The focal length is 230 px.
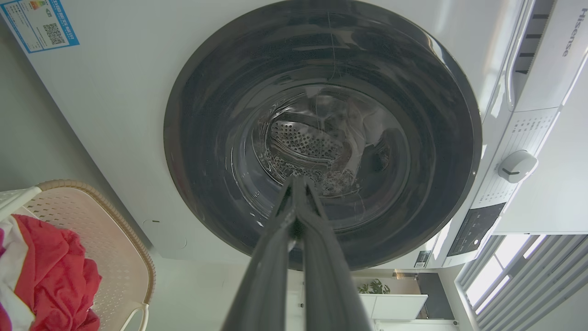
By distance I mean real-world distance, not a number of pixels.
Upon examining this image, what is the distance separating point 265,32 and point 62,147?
0.447m

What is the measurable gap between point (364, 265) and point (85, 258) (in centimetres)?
54.3

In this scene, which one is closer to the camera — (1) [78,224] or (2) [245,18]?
(2) [245,18]

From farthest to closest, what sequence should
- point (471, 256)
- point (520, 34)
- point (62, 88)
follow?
point (471, 256) → point (62, 88) → point (520, 34)

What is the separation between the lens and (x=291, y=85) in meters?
0.316

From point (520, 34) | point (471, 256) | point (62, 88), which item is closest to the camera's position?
point (520, 34)

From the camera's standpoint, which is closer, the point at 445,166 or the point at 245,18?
the point at 245,18

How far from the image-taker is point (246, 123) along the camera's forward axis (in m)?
0.358

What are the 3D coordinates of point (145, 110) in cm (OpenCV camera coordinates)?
(-23.9, -10.5, 34.9)

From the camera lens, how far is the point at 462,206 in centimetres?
41.5

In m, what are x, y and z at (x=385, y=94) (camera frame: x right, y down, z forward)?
(0.121, -0.108, 0.296)

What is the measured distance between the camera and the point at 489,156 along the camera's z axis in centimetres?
35.6

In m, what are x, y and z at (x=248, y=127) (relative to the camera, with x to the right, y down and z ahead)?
(-0.077, -0.079, 0.366)

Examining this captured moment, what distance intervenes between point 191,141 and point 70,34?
226 millimetres

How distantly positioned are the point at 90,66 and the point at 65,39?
47 millimetres

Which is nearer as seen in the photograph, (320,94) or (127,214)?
(320,94)

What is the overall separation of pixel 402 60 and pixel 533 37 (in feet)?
0.550

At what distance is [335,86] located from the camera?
306mm

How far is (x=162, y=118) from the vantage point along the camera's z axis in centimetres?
35.3

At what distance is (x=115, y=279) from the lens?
0.416m

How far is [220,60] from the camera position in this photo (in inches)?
10.96

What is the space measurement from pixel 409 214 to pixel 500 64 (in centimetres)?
25.1

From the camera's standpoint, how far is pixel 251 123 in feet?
1.194
